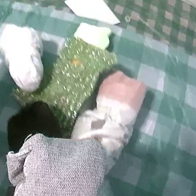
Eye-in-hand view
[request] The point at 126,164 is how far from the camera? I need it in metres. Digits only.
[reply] 0.24
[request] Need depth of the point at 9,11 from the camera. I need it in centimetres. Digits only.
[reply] 31
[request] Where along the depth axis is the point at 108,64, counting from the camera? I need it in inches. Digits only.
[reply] 9
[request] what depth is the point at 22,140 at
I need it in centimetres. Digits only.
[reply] 20
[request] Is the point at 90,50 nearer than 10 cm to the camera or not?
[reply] No
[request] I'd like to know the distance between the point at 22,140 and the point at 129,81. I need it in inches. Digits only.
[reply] 5
